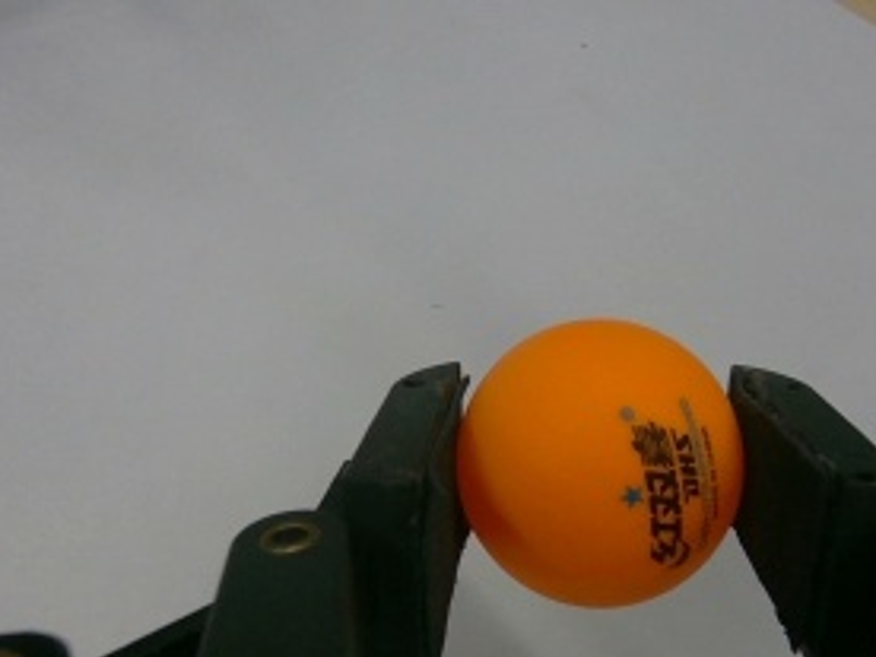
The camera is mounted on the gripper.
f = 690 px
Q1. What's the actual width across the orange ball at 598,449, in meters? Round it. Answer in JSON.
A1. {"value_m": 0.03}

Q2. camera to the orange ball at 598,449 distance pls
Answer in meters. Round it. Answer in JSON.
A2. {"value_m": 0.07}

